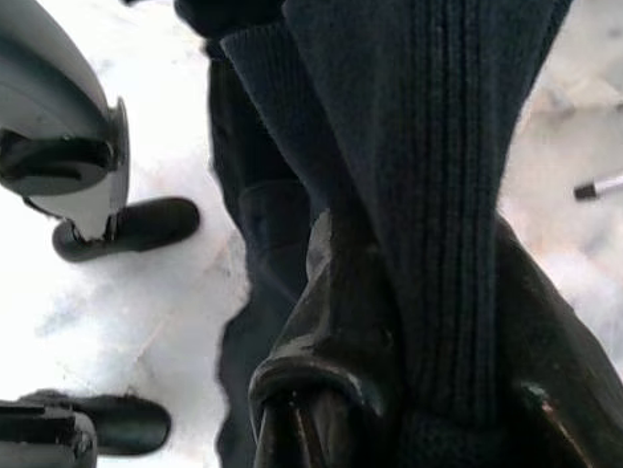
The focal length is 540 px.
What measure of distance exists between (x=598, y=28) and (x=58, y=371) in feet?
3.496

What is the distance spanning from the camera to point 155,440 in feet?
2.328

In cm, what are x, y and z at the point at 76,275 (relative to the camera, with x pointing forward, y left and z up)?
(75.4, 31.7, -5.5)

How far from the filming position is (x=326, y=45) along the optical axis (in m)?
0.069

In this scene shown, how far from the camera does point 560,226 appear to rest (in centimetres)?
86.5

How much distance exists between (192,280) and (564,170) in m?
0.636

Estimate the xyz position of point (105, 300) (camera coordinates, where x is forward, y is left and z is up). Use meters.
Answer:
(0.751, 0.276, -0.089)

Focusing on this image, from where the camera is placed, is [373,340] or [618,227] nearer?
[373,340]

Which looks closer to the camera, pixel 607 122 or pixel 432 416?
pixel 432 416

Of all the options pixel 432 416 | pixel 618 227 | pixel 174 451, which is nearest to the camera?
pixel 432 416

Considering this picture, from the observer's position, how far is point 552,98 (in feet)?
3.011

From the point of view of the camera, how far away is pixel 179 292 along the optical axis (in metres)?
0.765

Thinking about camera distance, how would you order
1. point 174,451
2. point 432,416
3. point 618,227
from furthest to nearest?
point 618,227, point 174,451, point 432,416

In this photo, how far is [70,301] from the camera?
74.5 cm

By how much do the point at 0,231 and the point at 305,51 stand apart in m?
0.801

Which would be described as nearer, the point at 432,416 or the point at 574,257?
the point at 432,416

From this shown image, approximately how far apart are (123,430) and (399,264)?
71.8 cm

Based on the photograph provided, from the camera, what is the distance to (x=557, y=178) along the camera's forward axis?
88.4cm

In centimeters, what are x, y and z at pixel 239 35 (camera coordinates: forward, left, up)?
(9.3, 1.3, 3.5)

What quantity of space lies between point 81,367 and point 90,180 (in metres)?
0.373

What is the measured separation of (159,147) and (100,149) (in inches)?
15.89

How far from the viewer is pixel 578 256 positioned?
2.809 ft

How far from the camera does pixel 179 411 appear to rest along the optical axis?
73.0 centimetres
